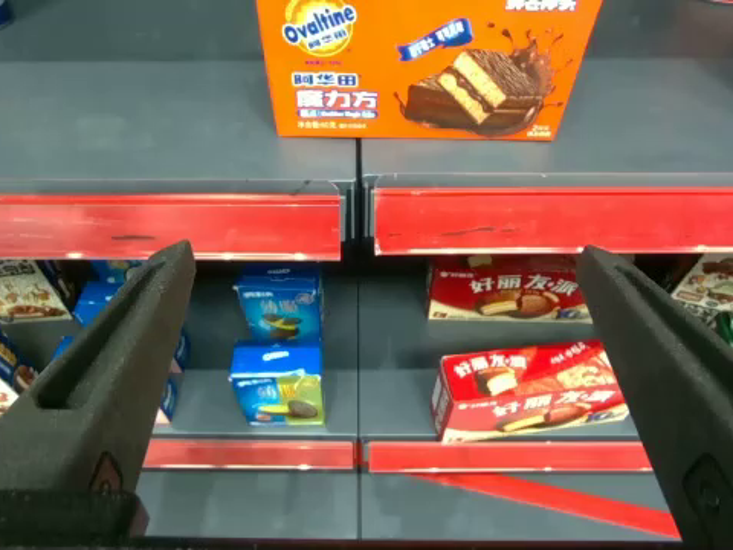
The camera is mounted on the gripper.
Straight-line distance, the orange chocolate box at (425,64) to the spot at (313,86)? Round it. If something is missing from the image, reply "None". 0.07 m
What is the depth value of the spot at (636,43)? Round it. 0.39 m
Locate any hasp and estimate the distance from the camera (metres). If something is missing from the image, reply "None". None
